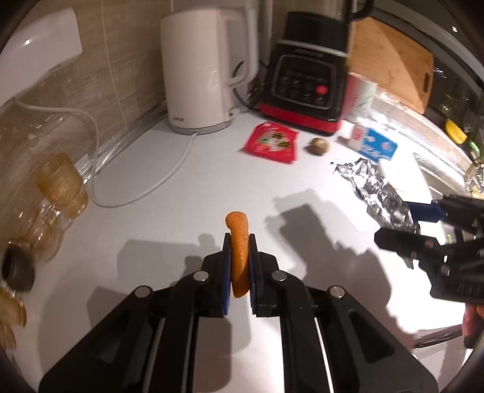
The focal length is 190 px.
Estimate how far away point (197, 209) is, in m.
0.23
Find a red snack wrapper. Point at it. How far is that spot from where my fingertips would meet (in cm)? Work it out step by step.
Where the fingertips would meet: at (238, 245), depth ≈ 13.1 cm
Red snack wrapper: at (271, 141), depth ≈ 32.3 cm
Ahead = object depth - fingertip depth = 32.3 - 13.1 = 19.2 cm
Right of the fingertips ≈ 5.9 cm
Down from the fingertips ≈ -13.5 cm
Distance = √(ahead² + right² + down²) = √(19.2² + 5.9² + (-13.5)²) = 24.2 cm
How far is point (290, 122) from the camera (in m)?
0.39
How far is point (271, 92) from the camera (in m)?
0.35
